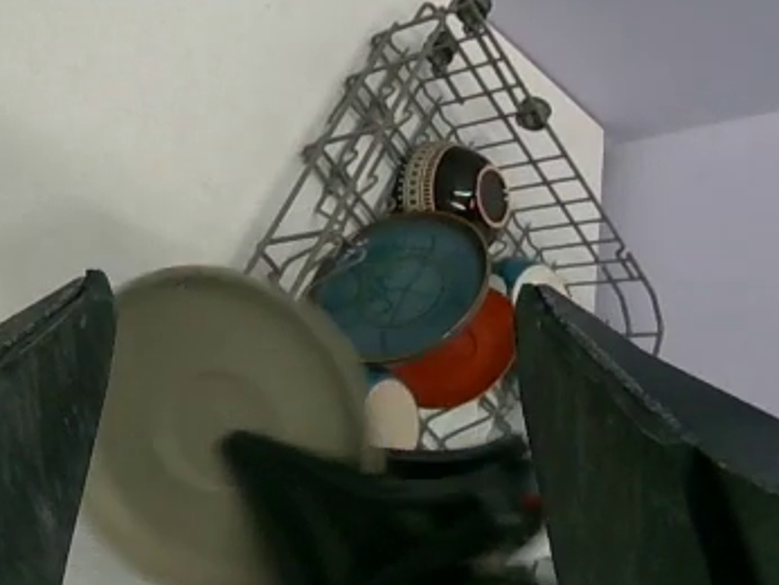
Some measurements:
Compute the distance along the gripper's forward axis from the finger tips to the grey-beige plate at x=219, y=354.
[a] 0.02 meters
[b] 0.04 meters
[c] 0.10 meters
[c]

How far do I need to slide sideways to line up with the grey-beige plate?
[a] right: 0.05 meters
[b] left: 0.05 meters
[b]

